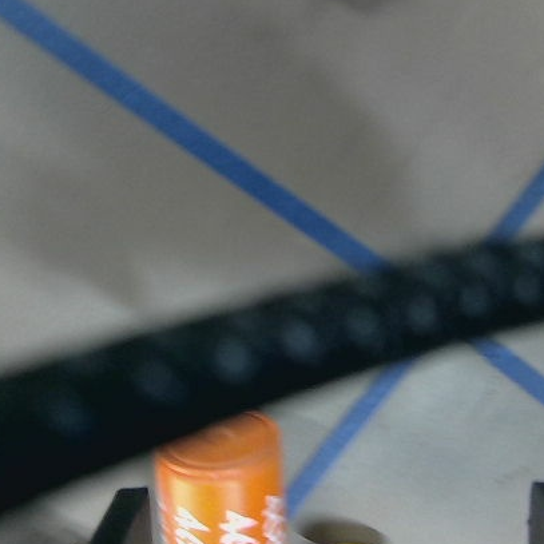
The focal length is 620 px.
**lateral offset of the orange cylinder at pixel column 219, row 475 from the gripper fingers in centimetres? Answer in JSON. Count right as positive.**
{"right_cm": -3.6}

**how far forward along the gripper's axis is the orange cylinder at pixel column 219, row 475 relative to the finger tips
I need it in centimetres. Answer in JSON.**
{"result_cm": 5.5}

